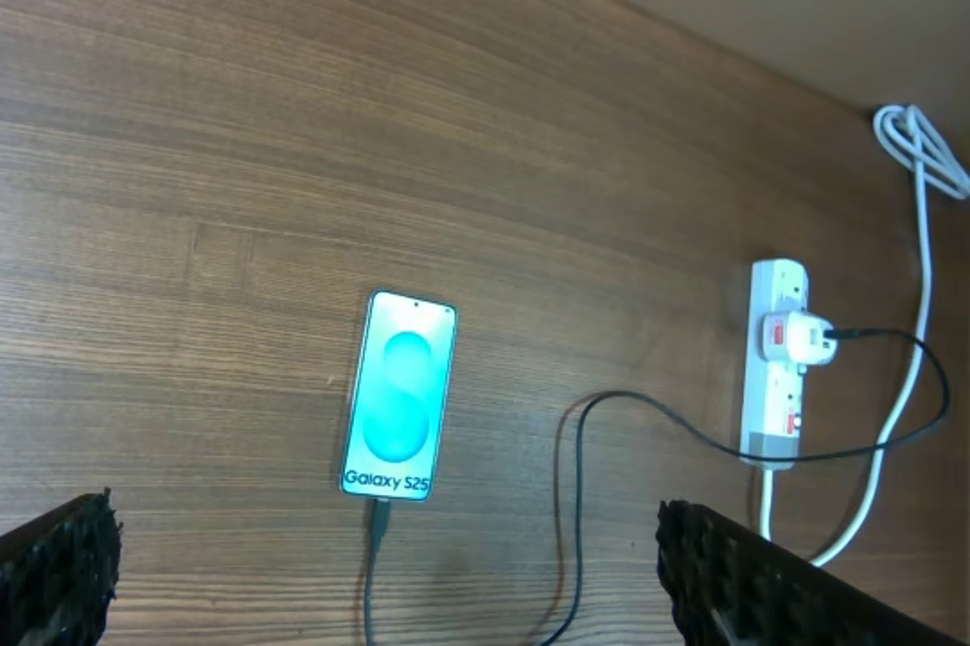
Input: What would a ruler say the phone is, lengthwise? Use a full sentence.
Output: The estimated length of the phone is 14.3 cm.
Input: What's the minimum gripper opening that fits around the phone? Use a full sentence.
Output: The phone is approximately 6.8 cm in width.
